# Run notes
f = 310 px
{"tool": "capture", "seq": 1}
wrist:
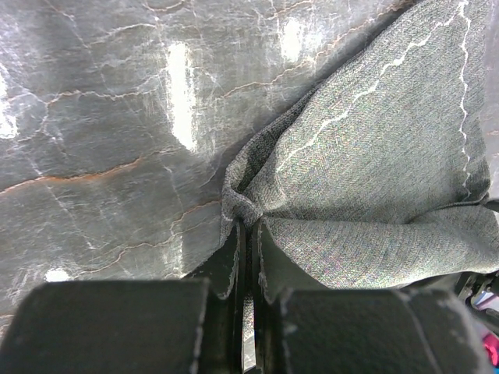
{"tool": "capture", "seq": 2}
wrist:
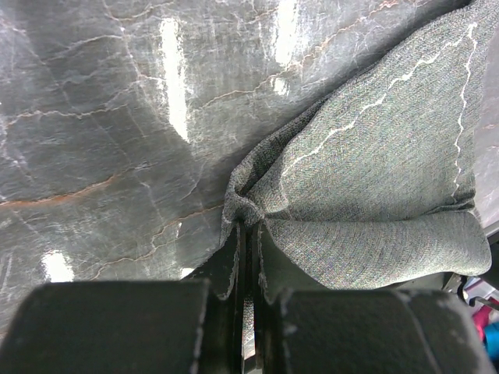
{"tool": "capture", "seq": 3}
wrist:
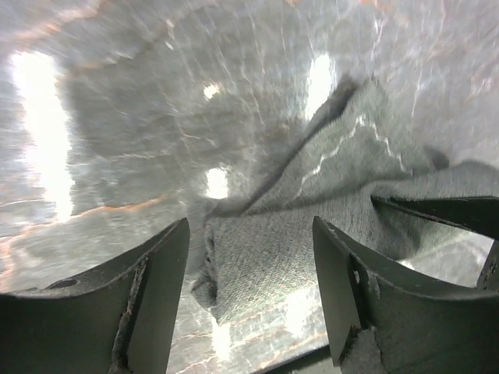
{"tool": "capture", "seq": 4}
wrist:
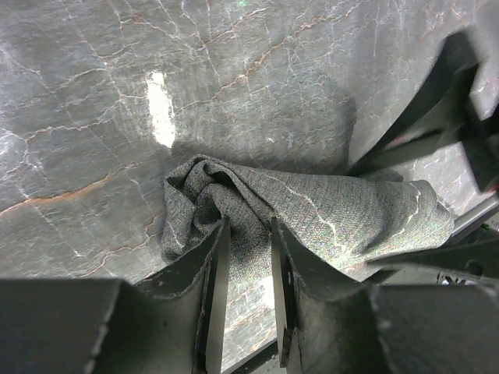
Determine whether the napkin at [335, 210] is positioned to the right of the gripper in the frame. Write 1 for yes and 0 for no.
1
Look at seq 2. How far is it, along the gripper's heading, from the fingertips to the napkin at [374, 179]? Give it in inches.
2 inches
